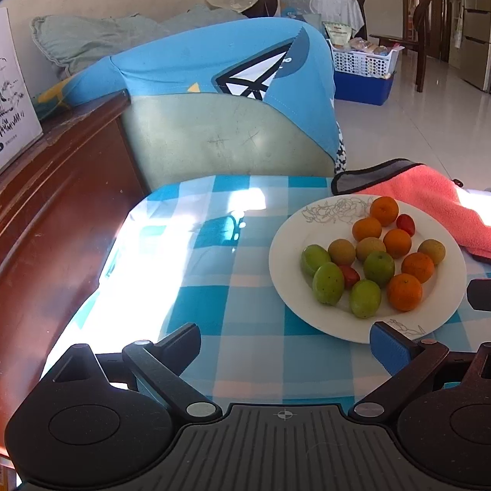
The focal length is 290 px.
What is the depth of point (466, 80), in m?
2.285
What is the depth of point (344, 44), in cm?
130.4
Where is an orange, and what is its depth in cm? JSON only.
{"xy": [403, 290], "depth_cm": 22.9}
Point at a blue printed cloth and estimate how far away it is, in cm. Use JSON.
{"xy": [188, 256], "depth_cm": 32.1}
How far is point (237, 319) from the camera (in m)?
0.257
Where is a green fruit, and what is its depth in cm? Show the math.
Position in the image: (329, 282)
Edges: (328, 262), (328, 304)
Span in the image = 304 - 262 = 42 px
Actual span ≈ 3.6 cm
Depth = focal length * actual span / span in the image = 290 * 3.6 / 42 = 24.9 cm
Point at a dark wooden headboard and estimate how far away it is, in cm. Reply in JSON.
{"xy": [51, 218], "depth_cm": 22.7}
